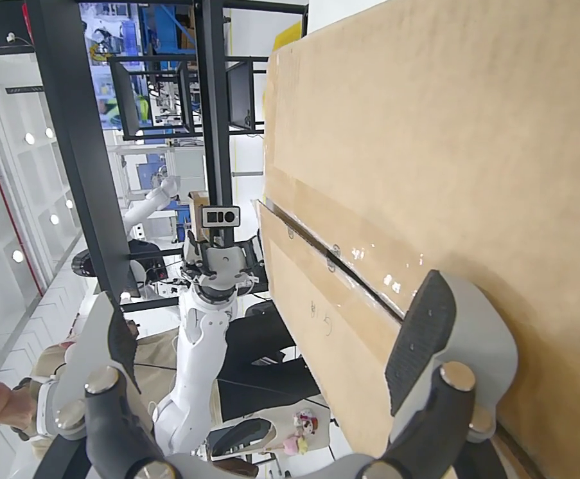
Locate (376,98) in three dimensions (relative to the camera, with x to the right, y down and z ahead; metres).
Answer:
(0.032, -0.053, 0.120)

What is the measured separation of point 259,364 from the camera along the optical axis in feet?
3.123

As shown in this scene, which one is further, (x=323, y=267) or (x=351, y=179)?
(x=323, y=267)

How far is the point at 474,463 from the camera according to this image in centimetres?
6.8

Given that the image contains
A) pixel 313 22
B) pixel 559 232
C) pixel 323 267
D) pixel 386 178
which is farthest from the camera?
pixel 313 22

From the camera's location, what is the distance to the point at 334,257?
0.564 ft

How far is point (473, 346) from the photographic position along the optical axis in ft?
0.226

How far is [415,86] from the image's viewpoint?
0.100 metres

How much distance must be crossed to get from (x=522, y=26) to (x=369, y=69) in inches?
2.40

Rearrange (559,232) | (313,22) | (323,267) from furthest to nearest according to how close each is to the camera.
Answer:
(313,22)
(323,267)
(559,232)

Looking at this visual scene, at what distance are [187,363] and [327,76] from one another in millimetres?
538

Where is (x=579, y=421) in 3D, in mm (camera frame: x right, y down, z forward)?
(67, 42, 66)

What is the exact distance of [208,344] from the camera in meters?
0.542

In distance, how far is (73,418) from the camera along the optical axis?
0.066m

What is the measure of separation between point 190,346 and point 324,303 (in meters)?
0.429

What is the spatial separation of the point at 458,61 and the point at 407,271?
69mm

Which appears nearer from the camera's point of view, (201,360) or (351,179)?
(351,179)

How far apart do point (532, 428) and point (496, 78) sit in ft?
0.292

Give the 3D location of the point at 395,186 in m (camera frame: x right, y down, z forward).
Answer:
(0.039, -0.019, 0.116)

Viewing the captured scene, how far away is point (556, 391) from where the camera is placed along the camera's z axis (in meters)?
0.070

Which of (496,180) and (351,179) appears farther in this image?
(351,179)

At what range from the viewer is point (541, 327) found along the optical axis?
2.80 inches
